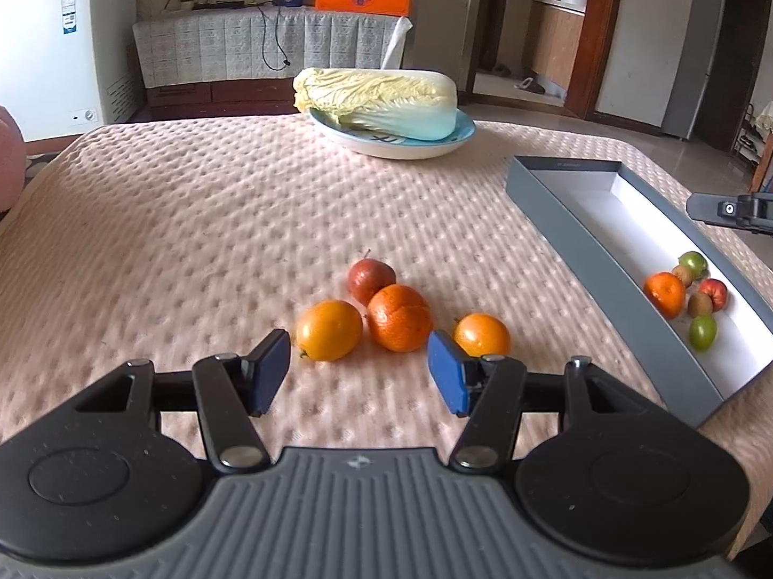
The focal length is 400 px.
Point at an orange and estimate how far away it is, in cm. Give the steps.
Location: (398, 311)
Opposite edges: (392, 285), (406, 352)
Span in pixels = sqrt((406 - 392)^2 + (352 - 285)^2) = 68 px
Physical span: about 3.9 cm
Distance = focal length * physical span / span in pixels = 400 * 3.9 / 68 = 22.9 cm
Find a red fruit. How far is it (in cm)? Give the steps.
Location: (368, 275)
Opposite edges: (350, 292), (386, 264)
Span in pixels = sqrt((386 - 350)^2 + (292 - 264)^2) = 46 px
Physical span: about 2.8 cm
Distance = focal length * physical span / span in pixels = 400 * 2.8 / 46 = 24.3 cm
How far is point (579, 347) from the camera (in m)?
0.236
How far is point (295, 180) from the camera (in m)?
0.381
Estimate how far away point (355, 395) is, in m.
0.204
